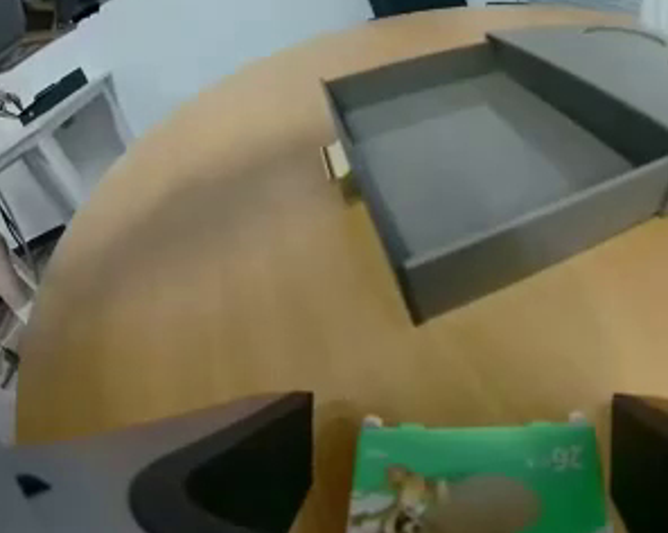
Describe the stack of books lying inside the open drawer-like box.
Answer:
There are no books in the drawer-like box; it looks empty.
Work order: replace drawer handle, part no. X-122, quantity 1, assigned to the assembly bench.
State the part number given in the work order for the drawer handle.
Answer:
The part number for the drawer handle is X-122.
Say how far the open grey box at (475, 143) is from the point at (538, 459). Answer in centimeters. Round it. Digits only.
Answer:
20
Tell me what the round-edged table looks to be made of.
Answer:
The table looks to be made of light wood or a wood-effect laminate.
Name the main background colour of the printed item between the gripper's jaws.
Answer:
Green
